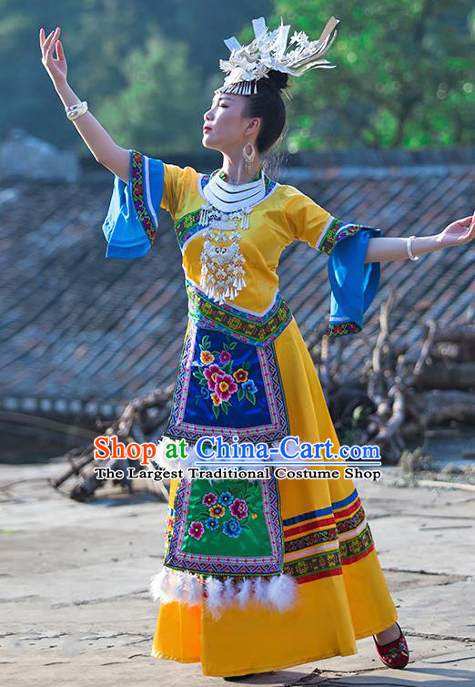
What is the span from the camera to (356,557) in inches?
309

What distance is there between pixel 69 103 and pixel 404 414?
8.47m

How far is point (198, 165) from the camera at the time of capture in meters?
24.9

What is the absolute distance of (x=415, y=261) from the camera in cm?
1953

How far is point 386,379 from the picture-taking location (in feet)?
54.5

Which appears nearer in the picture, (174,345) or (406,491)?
(406,491)

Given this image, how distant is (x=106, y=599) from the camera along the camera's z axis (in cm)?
962

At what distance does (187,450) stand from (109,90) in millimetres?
70388

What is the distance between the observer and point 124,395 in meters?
19.2

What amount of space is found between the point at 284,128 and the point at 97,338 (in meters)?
13.2

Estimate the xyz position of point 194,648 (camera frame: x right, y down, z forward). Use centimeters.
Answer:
(-13, 90, 754)

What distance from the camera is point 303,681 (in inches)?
293

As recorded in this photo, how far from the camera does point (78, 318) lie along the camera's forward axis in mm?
22203

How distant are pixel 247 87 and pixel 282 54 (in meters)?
0.15

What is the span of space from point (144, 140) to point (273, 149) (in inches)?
2402

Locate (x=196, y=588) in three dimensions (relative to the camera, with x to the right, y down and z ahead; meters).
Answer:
(-0.12, 0.72, 7.51)

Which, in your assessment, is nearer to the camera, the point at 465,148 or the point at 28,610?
the point at 28,610

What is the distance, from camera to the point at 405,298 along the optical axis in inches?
745

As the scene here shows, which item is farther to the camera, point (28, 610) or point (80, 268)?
point (80, 268)

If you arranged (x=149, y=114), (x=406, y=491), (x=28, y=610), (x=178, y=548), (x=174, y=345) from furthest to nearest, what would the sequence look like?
(x=149, y=114) > (x=174, y=345) > (x=406, y=491) > (x=28, y=610) > (x=178, y=548)

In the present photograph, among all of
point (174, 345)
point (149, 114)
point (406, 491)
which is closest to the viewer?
point (406, 491)

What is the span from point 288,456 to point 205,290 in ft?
1.91

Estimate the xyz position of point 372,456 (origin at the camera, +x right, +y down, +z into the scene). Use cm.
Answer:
(78, 65, 1459)
